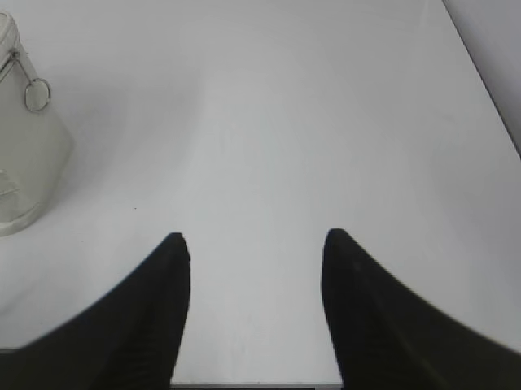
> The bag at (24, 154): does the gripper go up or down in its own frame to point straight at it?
You'd move down.
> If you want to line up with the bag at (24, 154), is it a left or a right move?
The answer is left.
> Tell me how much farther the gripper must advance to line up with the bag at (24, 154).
Something like 0.239 meters.
